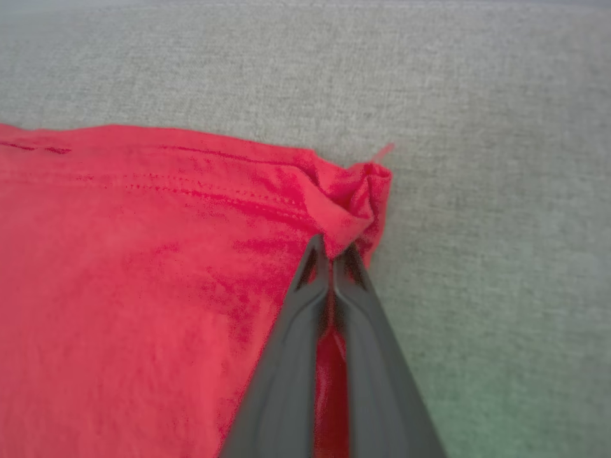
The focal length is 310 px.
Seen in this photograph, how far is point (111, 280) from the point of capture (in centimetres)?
11.8

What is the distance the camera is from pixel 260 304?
106 mm

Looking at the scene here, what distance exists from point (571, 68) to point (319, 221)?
10.9 centimetres

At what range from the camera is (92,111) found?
0.14 metres

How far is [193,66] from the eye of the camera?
0.14m

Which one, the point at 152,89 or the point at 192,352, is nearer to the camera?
the point at 192,352

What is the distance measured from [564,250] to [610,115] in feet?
0.17

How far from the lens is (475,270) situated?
0.316ft

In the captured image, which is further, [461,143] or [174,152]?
[174,152]

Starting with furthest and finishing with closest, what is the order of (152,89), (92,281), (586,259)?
(152,89) → (92,281) → (586,259)

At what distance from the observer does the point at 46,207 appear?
13.3 centimetres

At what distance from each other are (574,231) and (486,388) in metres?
0.06

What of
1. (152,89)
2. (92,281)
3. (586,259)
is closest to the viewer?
(586,259)

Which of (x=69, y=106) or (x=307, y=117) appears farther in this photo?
(x=69, y=106)

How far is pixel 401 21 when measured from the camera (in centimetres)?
12.6

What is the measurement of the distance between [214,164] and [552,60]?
0.13 metres

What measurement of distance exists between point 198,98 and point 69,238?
0.08m

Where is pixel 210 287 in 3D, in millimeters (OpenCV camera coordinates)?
(-33, 20, 111)

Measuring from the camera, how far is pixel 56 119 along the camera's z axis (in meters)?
0.15

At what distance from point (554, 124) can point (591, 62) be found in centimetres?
3.2

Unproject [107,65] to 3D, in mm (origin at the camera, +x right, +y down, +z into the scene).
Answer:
(-96, -79, 151)

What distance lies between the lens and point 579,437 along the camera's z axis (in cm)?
8.5

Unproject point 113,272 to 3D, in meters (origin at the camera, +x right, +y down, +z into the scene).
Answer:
(-0.071, 0.016, 0.119)
